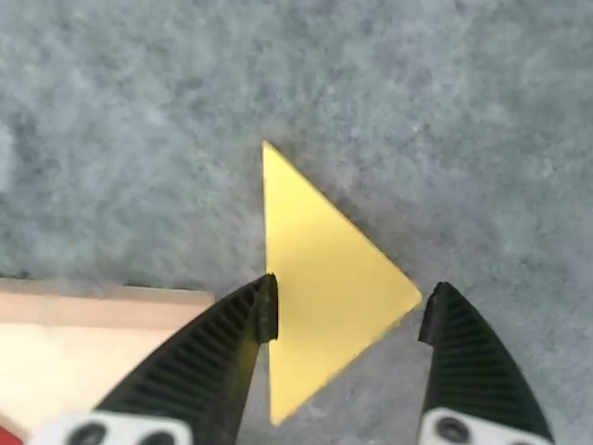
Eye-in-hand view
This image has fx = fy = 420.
Question: In this image, is pixel [564, 32] over 19 cm away from the camera? Reply YES or NO.
Answer: NO.

Question: Which would the camera see as farther away: pixel [48, 298] or pixel [448, 269]?
Answer: Pixel [448, 269].

Question: 9 cm — is pixel [158, 257] closer than that to the camera? Reply YES or NO.
Answer: NO.

